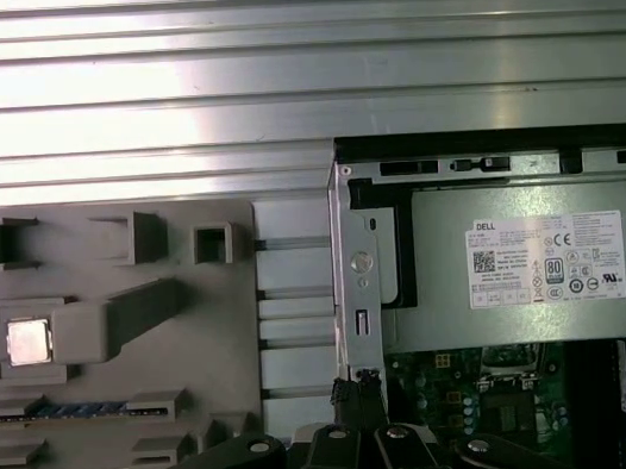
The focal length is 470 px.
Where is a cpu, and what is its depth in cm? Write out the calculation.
Position in the image: (29, 341)
Opposite edges: (27, 321), (31, 365)
Size in the image = √((31 - 27)² + (365 - 321)²) = 44 px
Actual size ≈ 3.3 cm
Distance from the camera = focal length × actual size / size in the image = 470 × 3.3 / 44 = 35.2 cm
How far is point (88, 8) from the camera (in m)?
0.385
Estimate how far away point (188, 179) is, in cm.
38.2
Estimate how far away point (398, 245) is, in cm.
21.3
